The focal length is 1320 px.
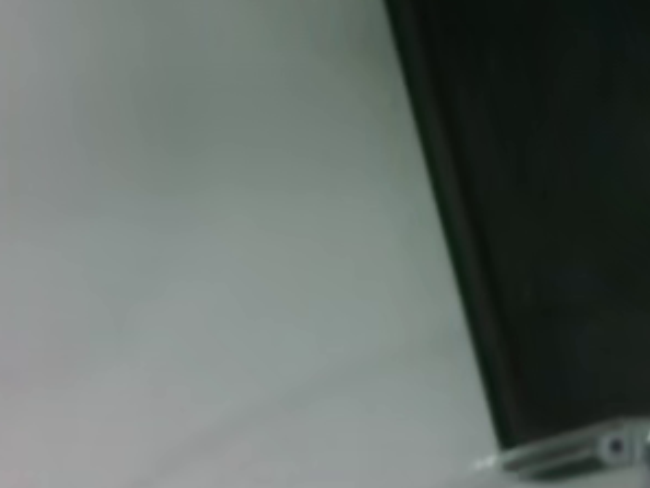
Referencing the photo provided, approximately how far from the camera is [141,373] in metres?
0.26

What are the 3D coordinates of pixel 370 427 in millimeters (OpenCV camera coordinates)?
(9, 34, 249)

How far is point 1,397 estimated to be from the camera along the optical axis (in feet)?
0.85

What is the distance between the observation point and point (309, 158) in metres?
0.27

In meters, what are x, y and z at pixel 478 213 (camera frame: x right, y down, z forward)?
(0.029, -0.006, 0.249)

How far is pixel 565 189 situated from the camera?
248 millimetres

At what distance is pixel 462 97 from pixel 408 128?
1.5cm

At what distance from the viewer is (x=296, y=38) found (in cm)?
27.3

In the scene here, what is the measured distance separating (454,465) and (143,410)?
0.193 feet

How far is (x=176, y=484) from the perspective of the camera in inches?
9.87

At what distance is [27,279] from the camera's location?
265mm

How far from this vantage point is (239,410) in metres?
0.25

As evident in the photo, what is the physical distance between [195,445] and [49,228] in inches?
2.06

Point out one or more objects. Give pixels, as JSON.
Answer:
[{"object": "glasses", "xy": [624, 458]}]
